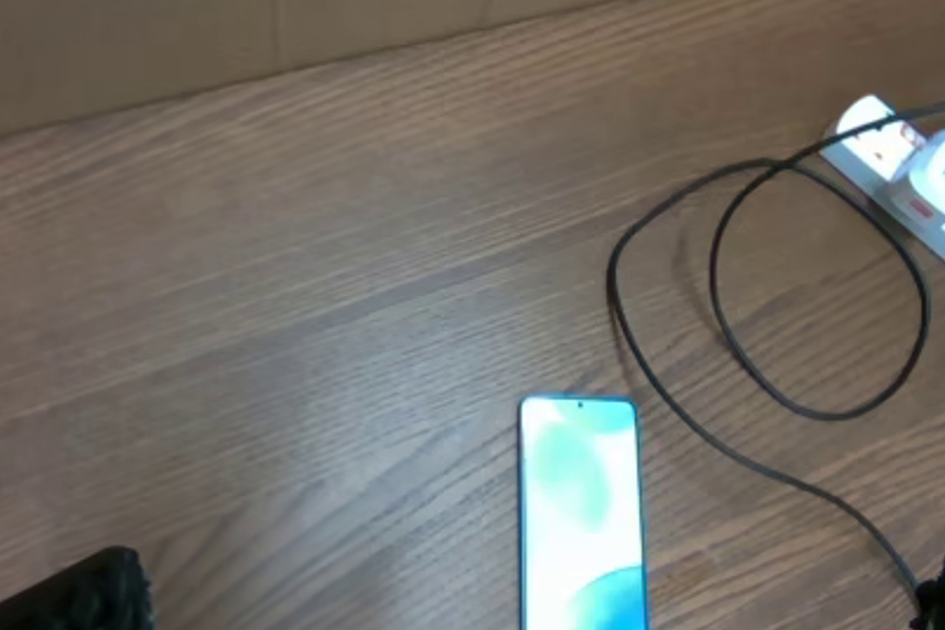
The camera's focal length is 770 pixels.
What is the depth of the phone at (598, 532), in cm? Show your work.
Physical size ≈ 7.6 cm
Endpoints: (521, 535), (643, 531)
Size in the image = √((643 - 521)² + (535 - 531)²) = 122 px
Distance from the camera = focal length × physical size / size in the image = 770 × 7.6 / 122 = 48.0 cm
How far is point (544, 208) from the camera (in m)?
0.521
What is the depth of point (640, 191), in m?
0.543
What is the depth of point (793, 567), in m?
0.491
